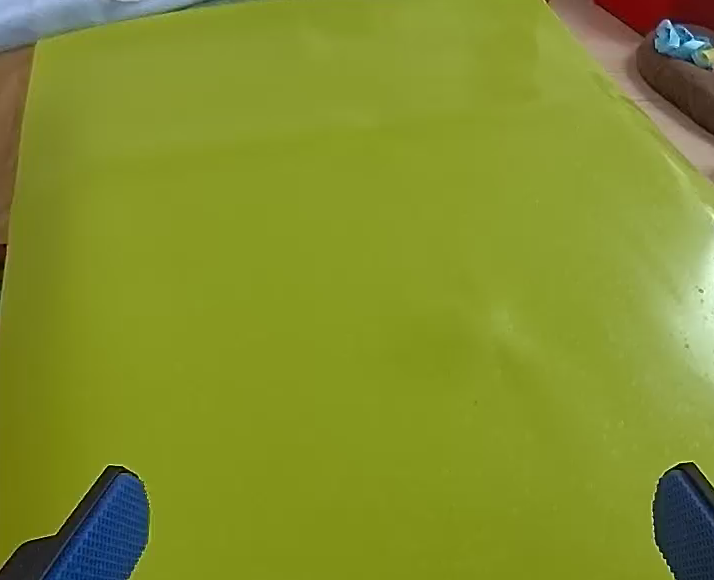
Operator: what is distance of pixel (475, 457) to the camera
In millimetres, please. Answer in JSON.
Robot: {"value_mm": 233}
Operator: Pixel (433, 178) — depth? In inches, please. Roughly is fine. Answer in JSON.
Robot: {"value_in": 14}
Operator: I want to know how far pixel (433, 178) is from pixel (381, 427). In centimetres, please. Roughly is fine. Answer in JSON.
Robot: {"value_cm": 17}
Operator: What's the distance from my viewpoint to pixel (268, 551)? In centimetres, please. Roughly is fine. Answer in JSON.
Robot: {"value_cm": 20}
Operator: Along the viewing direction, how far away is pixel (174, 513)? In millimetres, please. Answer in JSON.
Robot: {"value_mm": 211}
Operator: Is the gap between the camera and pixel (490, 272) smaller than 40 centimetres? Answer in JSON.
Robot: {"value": true}
